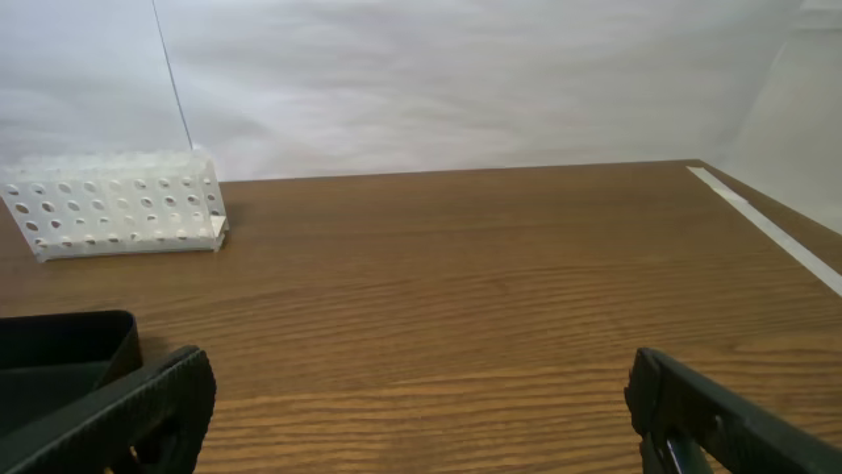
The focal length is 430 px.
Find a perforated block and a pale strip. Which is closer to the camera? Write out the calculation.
Perforated block: pixel (120, 203), depth ≈ 41.4 cm
Pale strip: pixel (770, 224), depth ≈ 52.7 cm
Compare the depths: 41.4 < 52.7
Closer: perforated block
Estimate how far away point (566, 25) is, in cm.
56.1
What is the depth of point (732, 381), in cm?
32.1
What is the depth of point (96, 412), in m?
0.068
